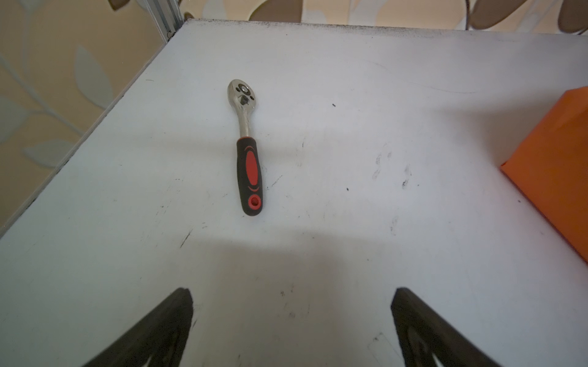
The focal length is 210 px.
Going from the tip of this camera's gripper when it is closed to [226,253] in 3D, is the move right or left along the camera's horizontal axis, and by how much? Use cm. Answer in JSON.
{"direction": "left", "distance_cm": 4.8}

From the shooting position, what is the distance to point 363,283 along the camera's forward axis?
0.451 feet

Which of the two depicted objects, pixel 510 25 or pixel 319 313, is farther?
pixel 510 25

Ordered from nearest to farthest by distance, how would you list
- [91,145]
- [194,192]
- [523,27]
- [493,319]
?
[493,319]
[194,192]
[91,145]
[523,27]

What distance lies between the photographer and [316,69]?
26.6 centimetres

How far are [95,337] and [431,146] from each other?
0.290 metres

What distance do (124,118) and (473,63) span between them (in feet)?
1.415

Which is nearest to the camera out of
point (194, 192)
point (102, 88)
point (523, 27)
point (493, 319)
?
point (493, 319)

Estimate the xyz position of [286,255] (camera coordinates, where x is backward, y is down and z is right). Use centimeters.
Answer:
(-14.8, 4.8, -0.5)

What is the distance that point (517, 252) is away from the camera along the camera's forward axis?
14.5 centimetres

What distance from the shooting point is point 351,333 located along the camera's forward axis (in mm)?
124

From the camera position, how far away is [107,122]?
226 mm

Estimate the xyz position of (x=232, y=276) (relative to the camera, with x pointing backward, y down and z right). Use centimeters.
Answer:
(-14.2, 6.0, -4.2)

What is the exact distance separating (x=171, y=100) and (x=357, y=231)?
0.244 meters

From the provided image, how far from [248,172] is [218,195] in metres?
0.032

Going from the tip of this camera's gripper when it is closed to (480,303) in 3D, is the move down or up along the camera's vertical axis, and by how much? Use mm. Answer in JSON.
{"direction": "down", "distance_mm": 21}

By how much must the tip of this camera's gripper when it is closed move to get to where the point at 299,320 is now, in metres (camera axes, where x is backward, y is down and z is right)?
(-0.034, 0.029, 0.005)

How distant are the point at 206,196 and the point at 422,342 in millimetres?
162

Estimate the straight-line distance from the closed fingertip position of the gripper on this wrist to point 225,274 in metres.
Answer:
0.067

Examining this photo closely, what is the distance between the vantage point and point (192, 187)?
0.178 metres

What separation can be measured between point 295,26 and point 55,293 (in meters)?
0.399

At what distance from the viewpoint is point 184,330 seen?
3.51 inches

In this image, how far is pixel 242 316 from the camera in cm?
13.0

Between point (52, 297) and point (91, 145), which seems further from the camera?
point (91, 145)

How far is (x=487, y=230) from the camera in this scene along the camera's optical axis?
0.503 feet

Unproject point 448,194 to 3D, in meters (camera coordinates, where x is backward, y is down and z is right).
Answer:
(-0.170, 0.008, 0.128)
